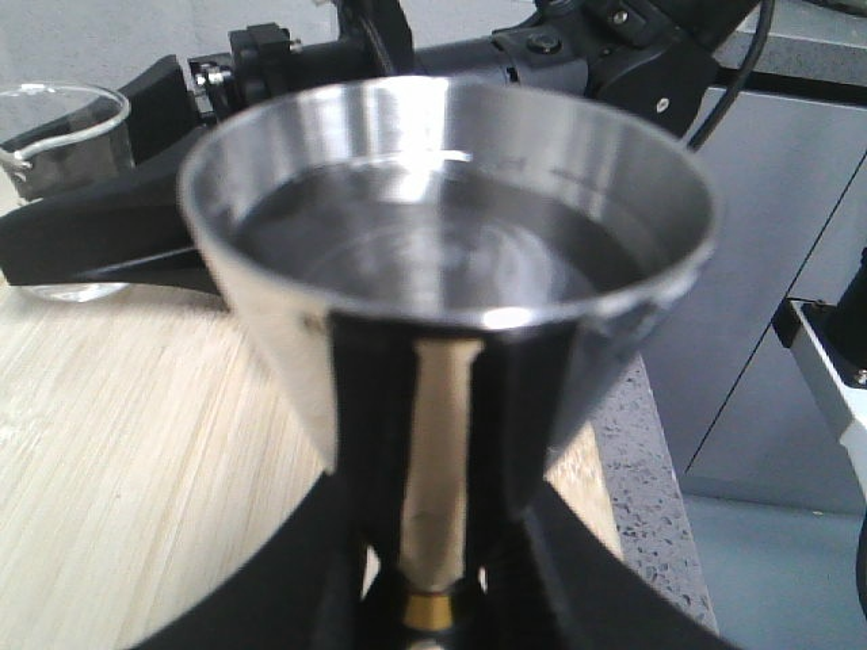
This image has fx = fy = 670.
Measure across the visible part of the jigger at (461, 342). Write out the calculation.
True span: about 4.8 cm
Opposite edges: (295, 409), (711, 242)
Apparent span = sqrt((711 - 295)^2 + (409 - 242)^2) = 448 px
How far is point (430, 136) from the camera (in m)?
0.10
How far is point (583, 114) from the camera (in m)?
0.09
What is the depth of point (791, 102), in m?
0.73
